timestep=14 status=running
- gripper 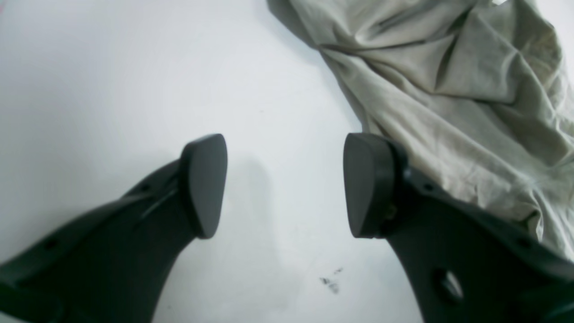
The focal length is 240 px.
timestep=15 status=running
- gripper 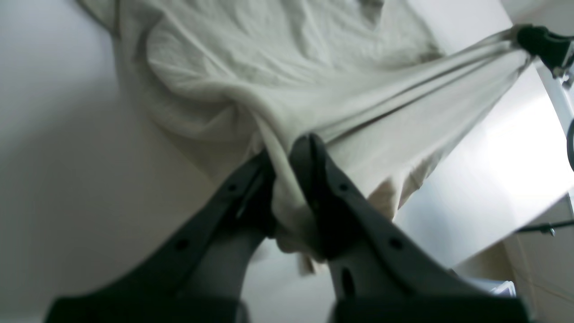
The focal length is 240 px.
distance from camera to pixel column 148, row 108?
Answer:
Roughly 217 mm.
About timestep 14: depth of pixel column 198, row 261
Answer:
Estimated at 156 mm.
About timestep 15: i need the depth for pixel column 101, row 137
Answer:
Estimated at 206 mm.
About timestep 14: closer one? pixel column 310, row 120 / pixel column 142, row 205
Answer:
Closer: pixel column 142, row 205
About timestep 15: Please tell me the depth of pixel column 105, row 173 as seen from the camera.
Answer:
The camera is 200 mm from pixel column 105, row 173.
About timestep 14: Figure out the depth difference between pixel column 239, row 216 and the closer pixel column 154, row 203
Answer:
By about 99 mm.
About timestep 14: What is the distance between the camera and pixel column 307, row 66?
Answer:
It's roughly 228 mm from the lens.
